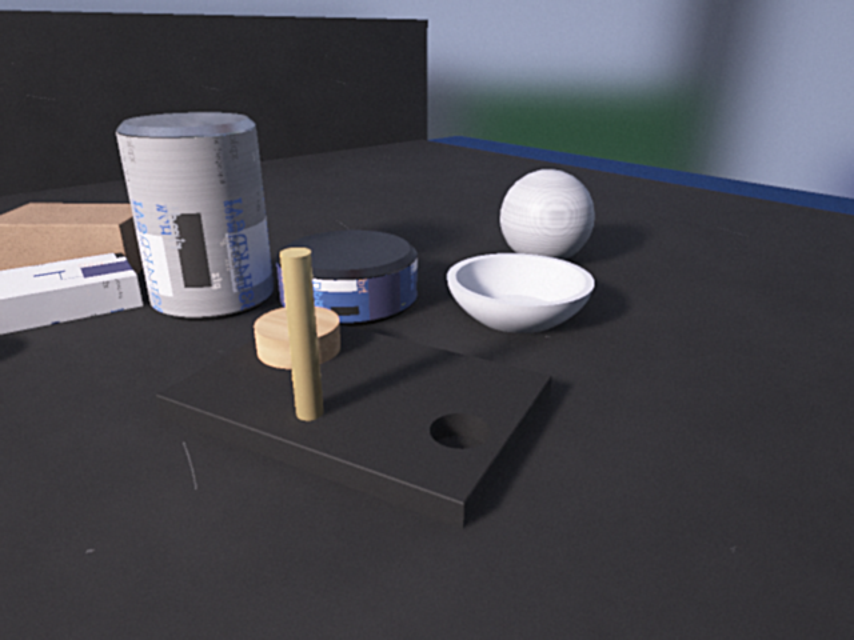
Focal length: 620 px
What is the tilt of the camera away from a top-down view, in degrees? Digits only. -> 65
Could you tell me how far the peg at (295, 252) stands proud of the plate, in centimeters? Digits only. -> 7.0
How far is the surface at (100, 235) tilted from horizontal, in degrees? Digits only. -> 90
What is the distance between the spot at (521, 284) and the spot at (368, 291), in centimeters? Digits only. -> 10.5
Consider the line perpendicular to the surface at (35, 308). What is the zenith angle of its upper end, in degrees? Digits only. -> 90
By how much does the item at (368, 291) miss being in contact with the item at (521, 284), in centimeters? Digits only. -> 2.0
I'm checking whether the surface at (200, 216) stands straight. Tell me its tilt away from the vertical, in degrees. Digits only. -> 0
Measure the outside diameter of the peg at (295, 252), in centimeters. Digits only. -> 1.1
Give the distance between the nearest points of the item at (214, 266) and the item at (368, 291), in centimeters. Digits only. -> 0.7
